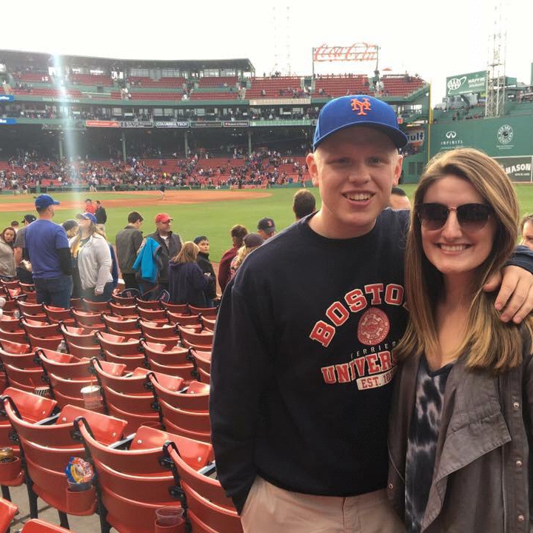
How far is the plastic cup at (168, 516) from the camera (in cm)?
231.4
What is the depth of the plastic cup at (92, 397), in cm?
397.3
